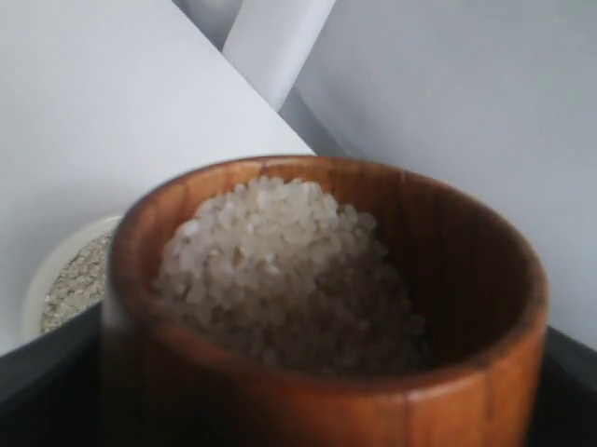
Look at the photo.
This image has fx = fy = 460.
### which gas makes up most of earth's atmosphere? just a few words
nitrogen

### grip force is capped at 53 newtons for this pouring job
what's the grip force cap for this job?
53 newtons

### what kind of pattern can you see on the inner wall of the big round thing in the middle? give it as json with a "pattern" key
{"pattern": "streaky wood grain"}

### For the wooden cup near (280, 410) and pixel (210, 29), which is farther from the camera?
Pixel (210, 29) is deeper.

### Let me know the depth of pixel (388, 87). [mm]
Close to 426 mm.

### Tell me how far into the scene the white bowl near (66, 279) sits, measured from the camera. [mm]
258 mm, roughly.

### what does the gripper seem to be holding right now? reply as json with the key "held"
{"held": "brown wooden cup"}

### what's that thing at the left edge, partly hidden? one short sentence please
it's a round white bowl with small pale grains in it.

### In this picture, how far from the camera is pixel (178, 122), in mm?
I'd estimate 402 mm.

